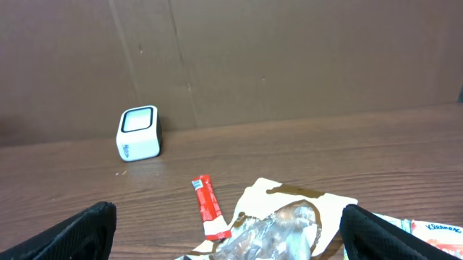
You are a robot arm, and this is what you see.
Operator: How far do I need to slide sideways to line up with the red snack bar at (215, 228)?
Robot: 1.9cm left
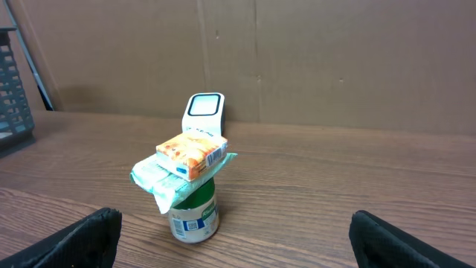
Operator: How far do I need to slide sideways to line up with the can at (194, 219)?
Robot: 5.1cm left
